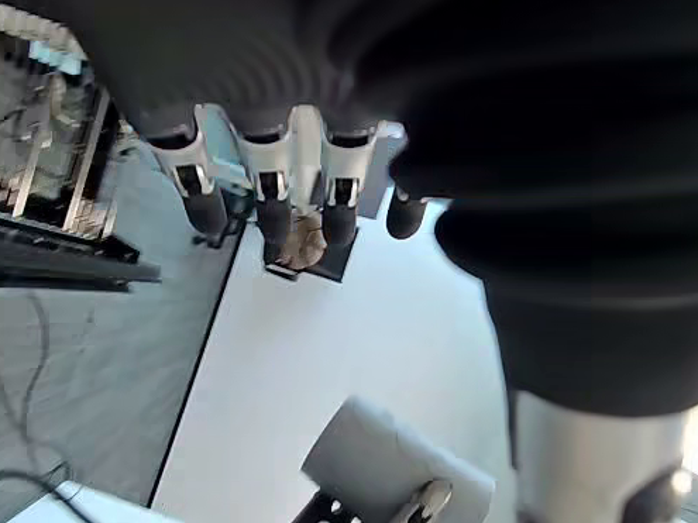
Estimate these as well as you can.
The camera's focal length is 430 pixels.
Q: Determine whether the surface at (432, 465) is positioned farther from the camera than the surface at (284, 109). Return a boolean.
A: True
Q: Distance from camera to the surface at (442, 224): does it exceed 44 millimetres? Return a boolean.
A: True
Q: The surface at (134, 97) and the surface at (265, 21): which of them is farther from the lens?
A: The surface at (134, 97)
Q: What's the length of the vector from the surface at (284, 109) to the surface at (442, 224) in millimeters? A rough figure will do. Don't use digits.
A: Forty-three millimetres
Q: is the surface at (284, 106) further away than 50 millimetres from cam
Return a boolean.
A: True
